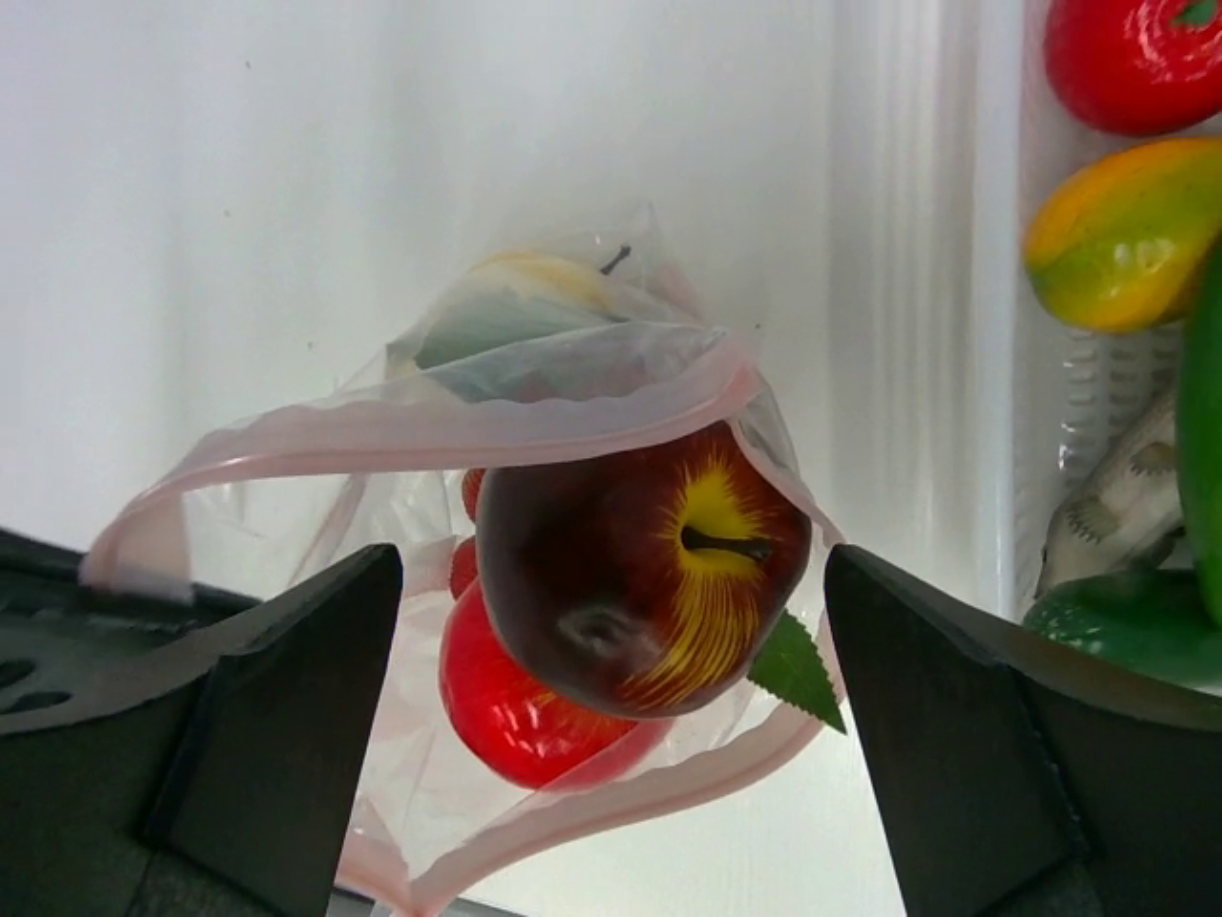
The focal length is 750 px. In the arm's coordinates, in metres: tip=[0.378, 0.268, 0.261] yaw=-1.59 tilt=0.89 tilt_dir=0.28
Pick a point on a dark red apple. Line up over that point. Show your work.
Dark red apple: pixel (638, 572)
Spot straight below the gripper: (625, 556)
Error right in the picture: about 0.002 m
Error up in the picture: about -0.004 m
Picture right, in the arm's axes = (cos(yaw), sin(yaw)) = (cos(-1.59), sin(-1.59)) = (-0.019, -1.000)
Picture up, in the arm's axes = (-sin(yaw), cos(yaw)) = (1.000, -0.019)
Move = error right * picture right + error up * picture up = 0.002 * (-0.019, -1.000) + (-0.004) * (1.000, -0.019) = (-0.004, -0.002) m
Target = tip + move = (0.378, 0.268) + (-0.004, -0.002) = (0.374, 0.266) m
Distance to move = sqrt((-0.004)^2 + (-0.002)^2) = 0.004 m
Lined up to begin with (within 0.02 m)? 0.004 < 0.02, so yes
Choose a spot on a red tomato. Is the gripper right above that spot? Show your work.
Red tomato: pixel (1135, 65)
Spot straight below the gripper: (625, 556)
Error right in the picture: about 0.134 m
Error up in the picture: about 0.156 m
Picture right, in the arm's axes = (cos(yaw), sin(yaw)) = (cos(-1.59), sin(-1.59)) = (-0.019, -1.000)
Picture up, in the arm's axes = (-sin(yaw), cos(yaw)) = (1.000, -0.019)
Move = error right * picture right + error up * picture up = 0.134 * (-0.019, -1.000) + 0.156 * (1.000, -0.019) = (0.153, -0.137) m
Target = tip + move = (0.378, 0.268) + (0.153, -0.137) = (0.531, 0.131) m
Distance to move = sqrt(0.153^2 + (-0.137)^2) = 0.205 m
Lined up (within 0.02 m)? 0.205 >= 0.02, so no
